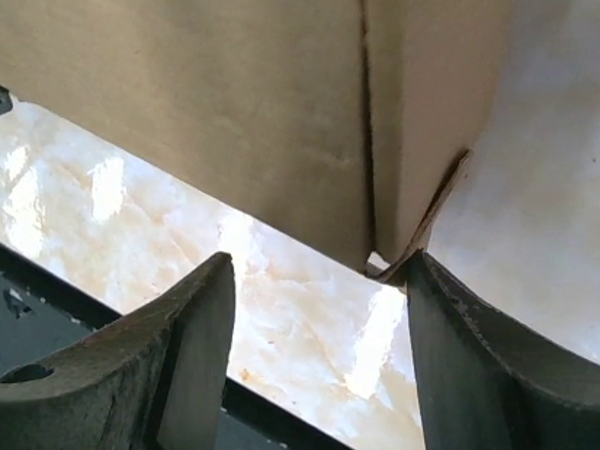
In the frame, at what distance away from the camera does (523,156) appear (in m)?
0.154

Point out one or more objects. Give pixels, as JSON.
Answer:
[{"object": "box", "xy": [161, 22]}]

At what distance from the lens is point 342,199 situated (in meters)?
0.118

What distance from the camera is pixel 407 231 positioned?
0.406ft

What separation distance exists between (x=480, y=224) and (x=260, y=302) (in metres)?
0.098

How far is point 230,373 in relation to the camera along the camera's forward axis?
259 mm

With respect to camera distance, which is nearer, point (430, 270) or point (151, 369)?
point (151, 369)

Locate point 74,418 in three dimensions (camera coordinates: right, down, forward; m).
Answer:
(-0.021, 0.018, 0.057)

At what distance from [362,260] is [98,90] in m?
0.079

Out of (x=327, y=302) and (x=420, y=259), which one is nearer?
(x=420, y=259)

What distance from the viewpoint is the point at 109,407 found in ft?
0.213

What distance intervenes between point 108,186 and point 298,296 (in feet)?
0.312

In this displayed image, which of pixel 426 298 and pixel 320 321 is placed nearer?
pixel 426 298

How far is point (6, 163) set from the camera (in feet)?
0.897

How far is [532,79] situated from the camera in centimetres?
14.4

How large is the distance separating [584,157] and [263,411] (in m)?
0.181

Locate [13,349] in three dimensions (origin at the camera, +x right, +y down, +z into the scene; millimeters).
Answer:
(-162, 70, 337)

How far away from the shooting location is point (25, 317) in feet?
1.050
